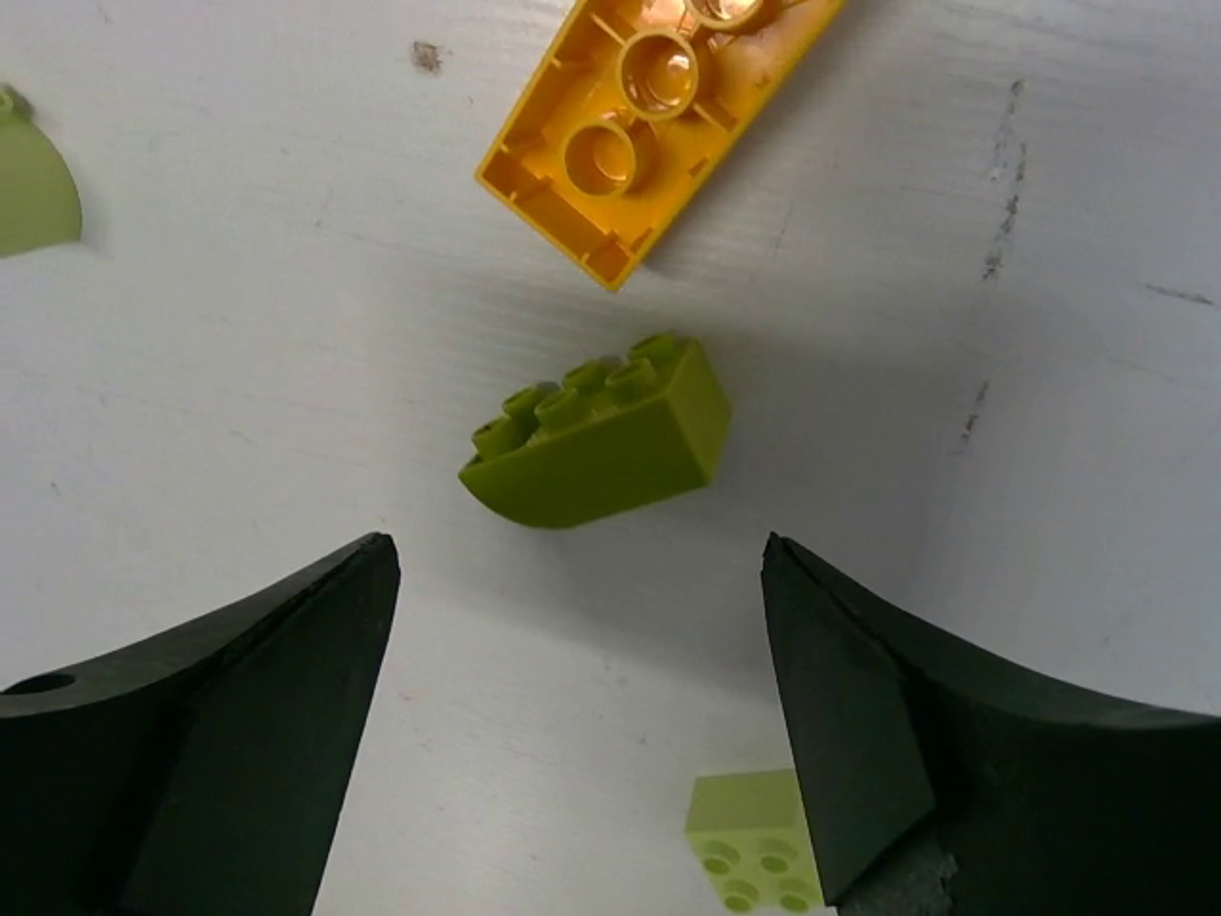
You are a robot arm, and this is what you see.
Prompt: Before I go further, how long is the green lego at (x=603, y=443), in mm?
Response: Around 55 millimeters, longest side.

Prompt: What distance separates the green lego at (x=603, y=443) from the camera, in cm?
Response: Estimated at 13.6 centimeters.

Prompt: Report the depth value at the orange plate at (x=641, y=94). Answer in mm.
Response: It's roughly 119 millimeters from the lens.

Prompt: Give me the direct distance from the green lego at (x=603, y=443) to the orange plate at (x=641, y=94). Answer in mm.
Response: roughly 58 millimeters

